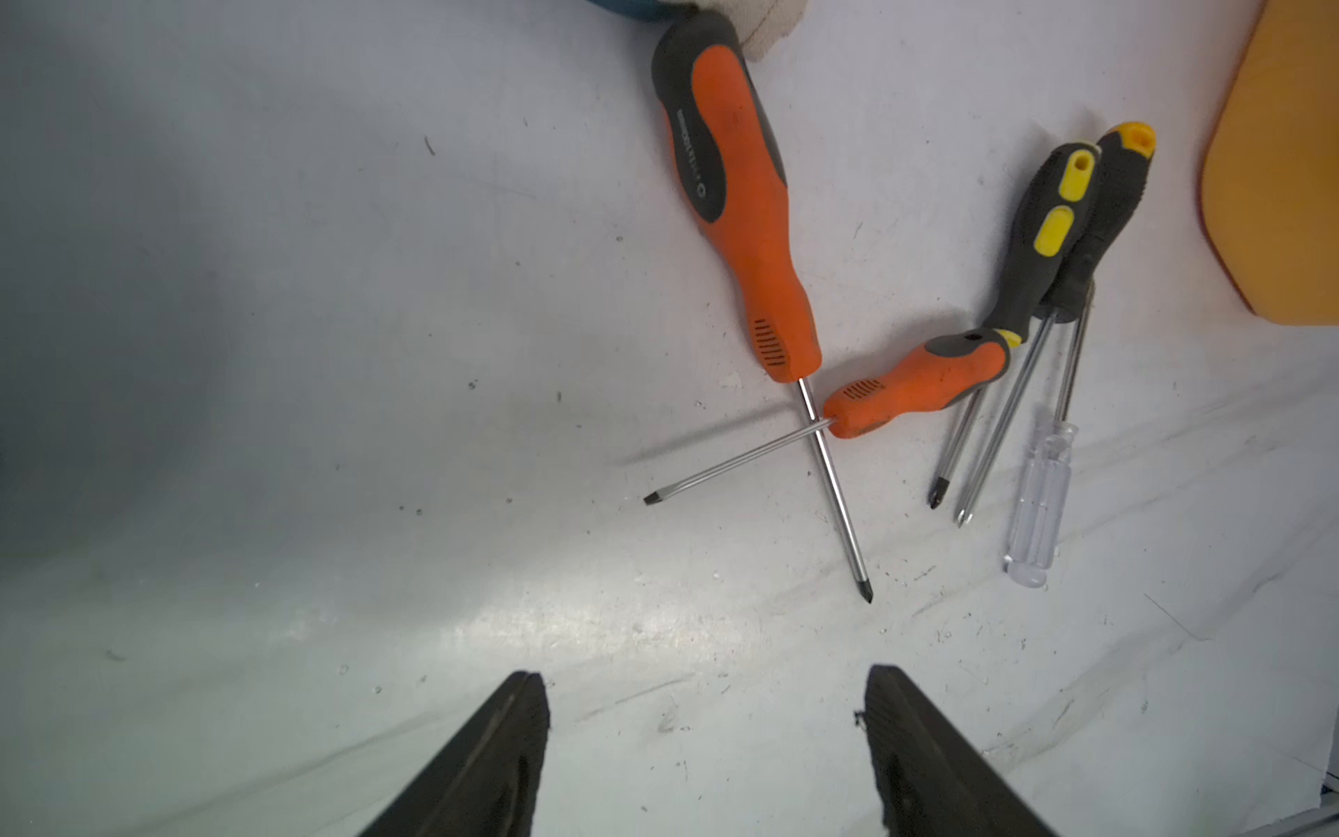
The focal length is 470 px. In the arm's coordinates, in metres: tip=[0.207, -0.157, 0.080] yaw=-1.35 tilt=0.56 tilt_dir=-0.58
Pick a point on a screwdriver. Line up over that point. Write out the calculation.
Screwdriver: pixel (727, 158)
Going straight down, the gripper lands at: (606, 566)
Gap right in the image: about 0.028 m
Gap up in the image: about 0.114 m
Image right, in the arm's axes = (cos(yaw), sin(yaw)) = (cos(-1.35), sin(-1.35)) = (0.219, -0.976)
Image up, in the arm's axes = (-sin(yaw), cos(yaw)) = (0.976, 0.219)
Move = gap right * image right + gap up * image up = 0.028 * (0.219, -0.976) + 0.114 * (0.976, 0.219) = (0.117, -0.002) m
New position = tip + move = (0.207, -0.157) + (0.117, -0.002) = (0.324, -0.159) m
Length of the move = sqrt(0.117^2 + (-0.002)^2) = 0.117 m
Lined up to begin with (within 0.02 m)? 0.117 >= 0.02, so no
